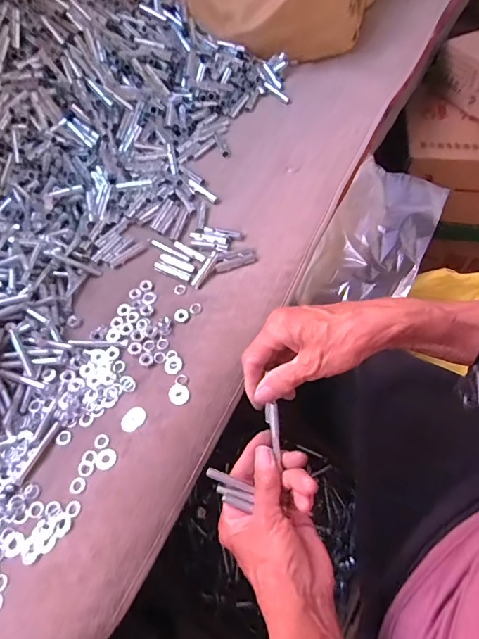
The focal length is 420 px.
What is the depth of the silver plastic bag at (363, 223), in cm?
52.7
